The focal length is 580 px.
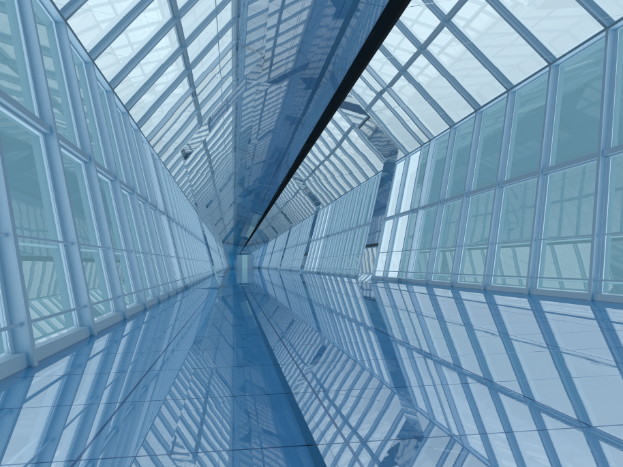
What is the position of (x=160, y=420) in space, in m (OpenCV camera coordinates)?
(-0.69, 0.81, 3.02)

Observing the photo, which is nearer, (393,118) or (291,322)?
(291,322)

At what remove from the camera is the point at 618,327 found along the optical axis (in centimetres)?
603

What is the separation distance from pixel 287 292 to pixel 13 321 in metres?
10.6

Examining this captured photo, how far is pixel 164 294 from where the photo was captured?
13901 millimetres

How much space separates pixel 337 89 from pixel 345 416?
27.2ft

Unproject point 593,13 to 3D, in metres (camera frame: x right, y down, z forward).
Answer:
(4.54, -3.40, 8.77)

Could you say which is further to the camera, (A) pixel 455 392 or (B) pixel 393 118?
(B) pixel 393 118

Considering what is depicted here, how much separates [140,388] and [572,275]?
113ft

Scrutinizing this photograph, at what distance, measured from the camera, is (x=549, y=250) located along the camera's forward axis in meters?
34.2

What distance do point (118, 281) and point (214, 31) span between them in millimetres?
3800

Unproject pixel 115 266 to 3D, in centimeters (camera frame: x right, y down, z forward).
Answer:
(-278, 44, 865)

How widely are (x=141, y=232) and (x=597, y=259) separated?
8.57m

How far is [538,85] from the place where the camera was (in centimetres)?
3841

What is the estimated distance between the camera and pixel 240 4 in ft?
23.3

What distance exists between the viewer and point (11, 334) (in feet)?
15.3

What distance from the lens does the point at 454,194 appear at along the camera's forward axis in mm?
35782

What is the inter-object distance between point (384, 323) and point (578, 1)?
5.31m

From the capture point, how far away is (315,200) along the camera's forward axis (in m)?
35.7

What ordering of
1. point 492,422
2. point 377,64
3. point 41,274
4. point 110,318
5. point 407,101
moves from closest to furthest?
point 492,422, point 110,318, point 377,64, point 407,101, point 41,274

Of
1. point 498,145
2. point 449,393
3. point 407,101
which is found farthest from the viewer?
point 498,145

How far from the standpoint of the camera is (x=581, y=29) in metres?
9.58

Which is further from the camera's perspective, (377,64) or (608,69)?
(608,69)
